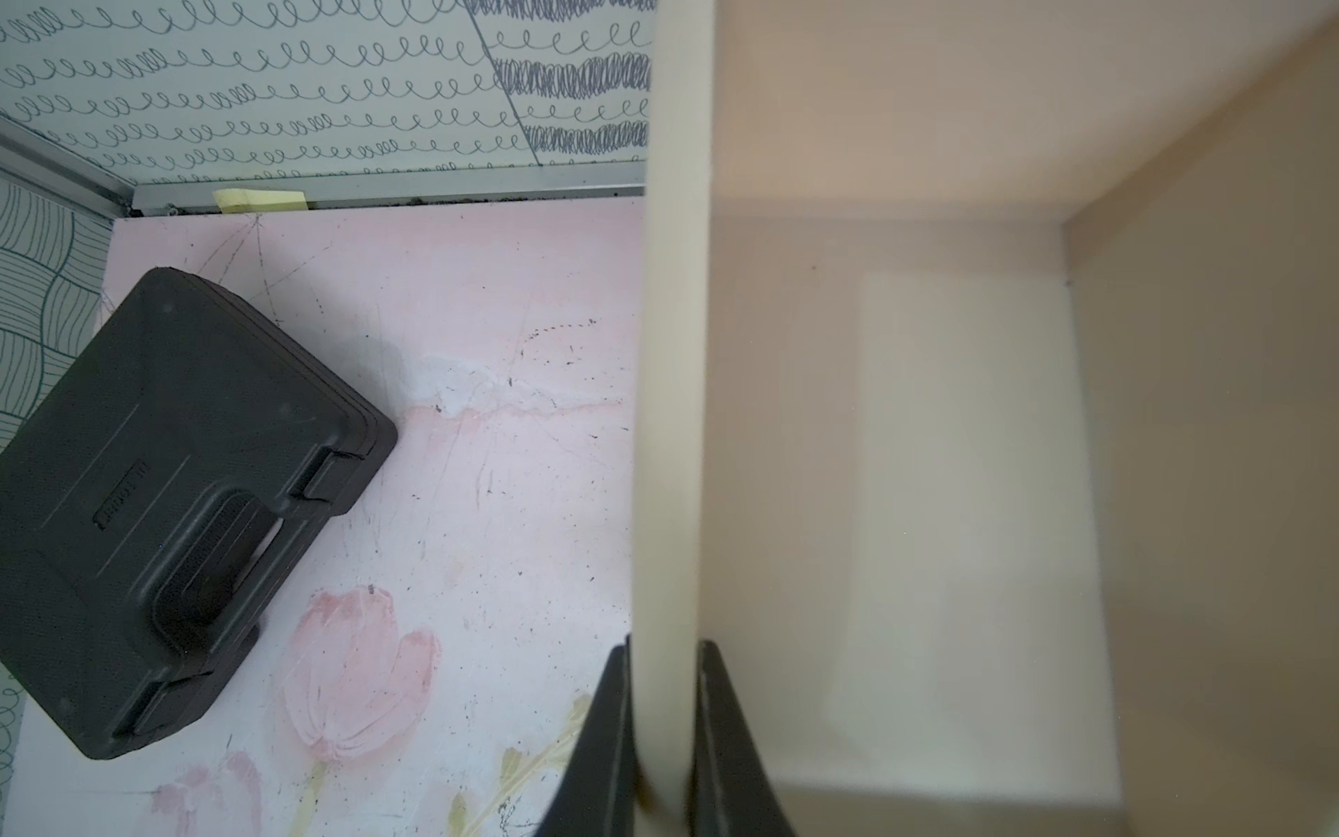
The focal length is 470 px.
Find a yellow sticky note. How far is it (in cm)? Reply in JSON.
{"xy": [234, 199], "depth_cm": 39.6}
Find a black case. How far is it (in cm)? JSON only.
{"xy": [197, 434], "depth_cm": 29.1}
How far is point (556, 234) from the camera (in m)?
0.368
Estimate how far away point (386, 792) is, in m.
0.312
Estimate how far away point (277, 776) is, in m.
0.318
